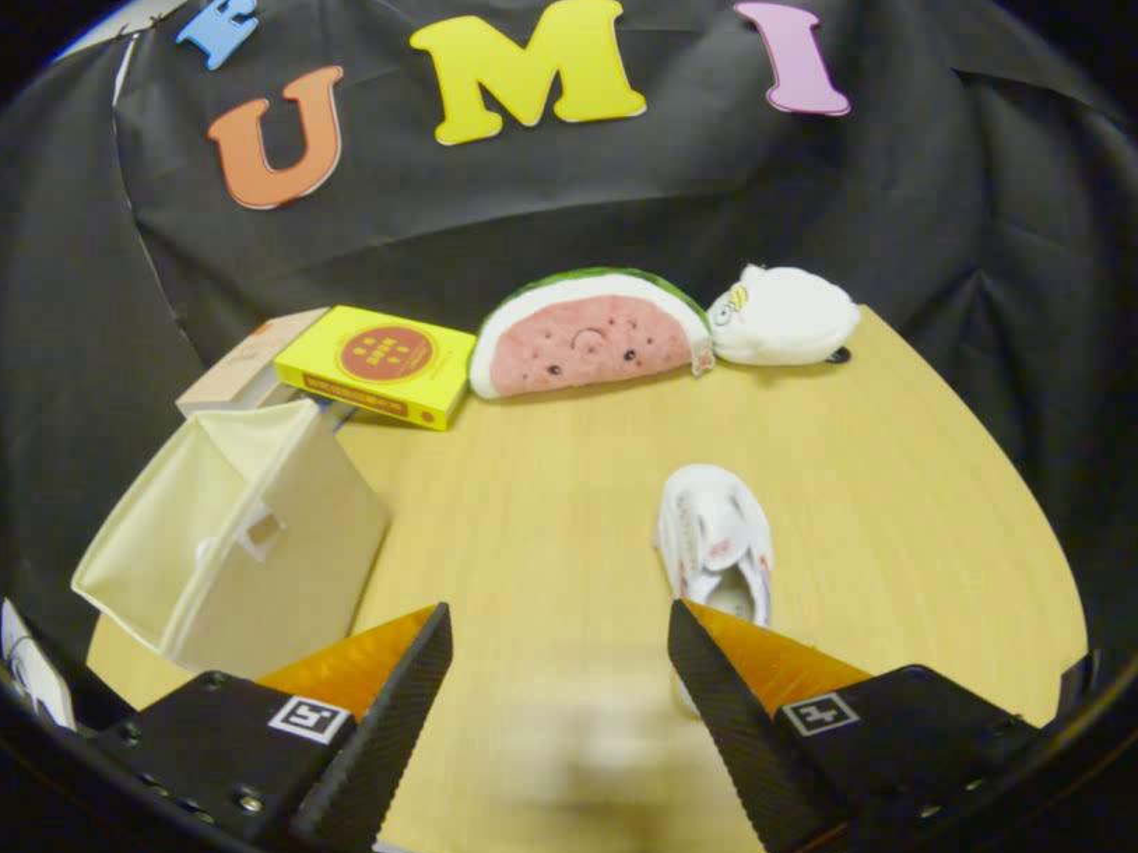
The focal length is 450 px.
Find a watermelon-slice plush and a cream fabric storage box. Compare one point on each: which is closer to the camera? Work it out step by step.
Watermelon-slice plush: at (587, 333), depth ≈ 51.0 cm
Cream fabric storage box: at (242, 543), depth ≈ 23.9 cm
Depths: 23.9 < 51.0
Answer: cream fabric storage box
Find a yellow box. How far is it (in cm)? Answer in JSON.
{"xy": [378, 364], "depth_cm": 56.1}
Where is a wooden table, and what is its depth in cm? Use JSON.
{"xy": [892, 515], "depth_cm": 33.1}
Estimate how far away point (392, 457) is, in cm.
51.2
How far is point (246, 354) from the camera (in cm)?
60.3
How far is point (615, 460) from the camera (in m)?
0.462
